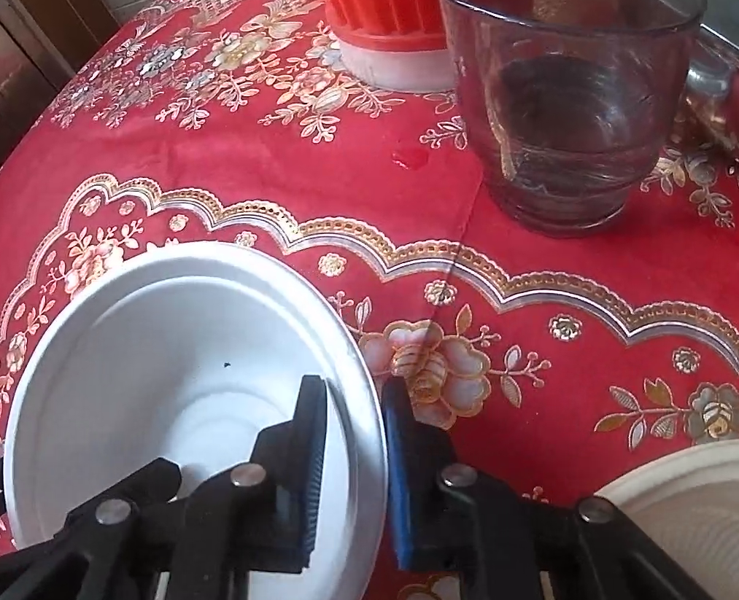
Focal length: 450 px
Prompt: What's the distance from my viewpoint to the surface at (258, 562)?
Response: approximately 0.070m

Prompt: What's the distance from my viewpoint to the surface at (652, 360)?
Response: approximately 0.140m

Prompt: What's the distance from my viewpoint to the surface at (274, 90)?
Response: approximately 0.259m

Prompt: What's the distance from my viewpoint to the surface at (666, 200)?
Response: approximately 0.163m

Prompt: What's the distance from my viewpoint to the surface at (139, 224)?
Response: approximately 0.237m

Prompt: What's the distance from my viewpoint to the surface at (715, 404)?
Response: approximately 0.126m

